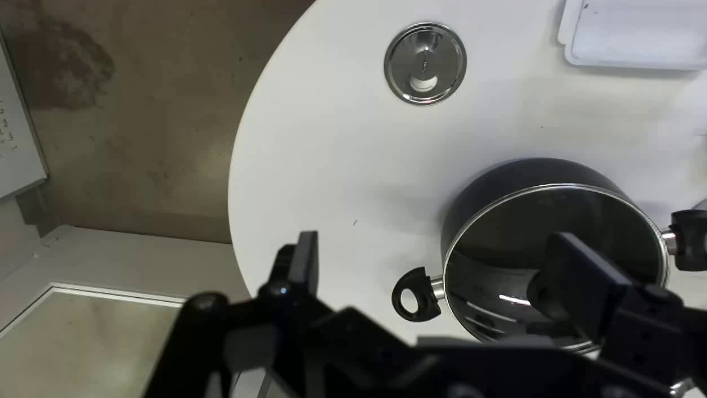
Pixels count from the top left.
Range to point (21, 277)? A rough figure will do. 154 centimeters
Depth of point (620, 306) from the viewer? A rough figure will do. 11 centimeters
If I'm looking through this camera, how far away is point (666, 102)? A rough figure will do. 49 centimeters
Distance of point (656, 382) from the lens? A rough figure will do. 8 centimeters
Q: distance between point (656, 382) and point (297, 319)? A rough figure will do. 8 centimeters
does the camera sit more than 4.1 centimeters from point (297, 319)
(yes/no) yes
